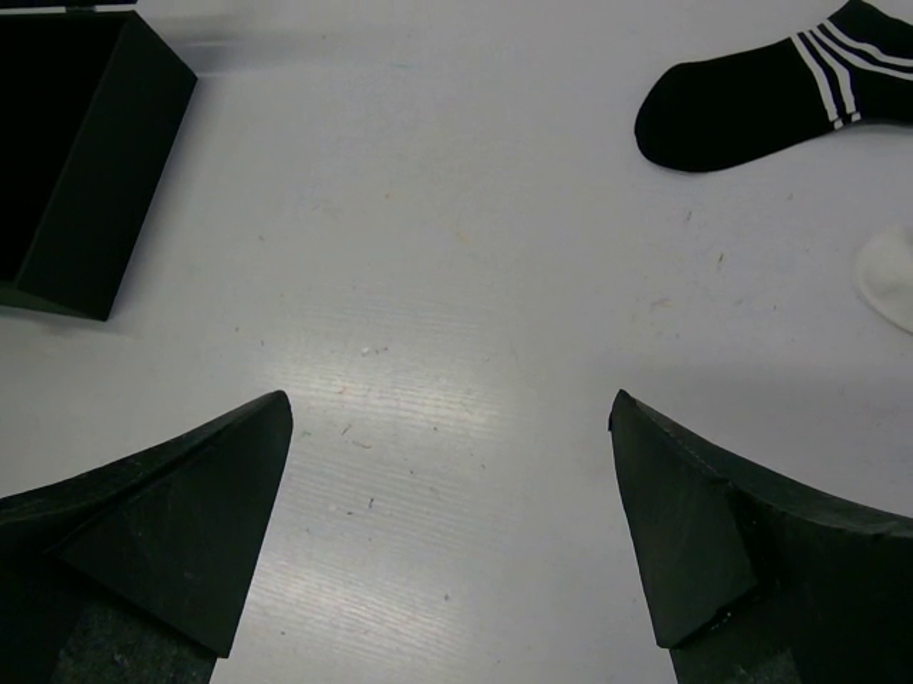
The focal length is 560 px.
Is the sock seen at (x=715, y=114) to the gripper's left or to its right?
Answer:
right
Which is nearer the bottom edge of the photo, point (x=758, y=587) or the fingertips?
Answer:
point (x=758, y=587)
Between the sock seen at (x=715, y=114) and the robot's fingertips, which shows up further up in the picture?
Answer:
the sock seen at (x=715, y=114)
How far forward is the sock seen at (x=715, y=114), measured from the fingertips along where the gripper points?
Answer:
279 millimeters
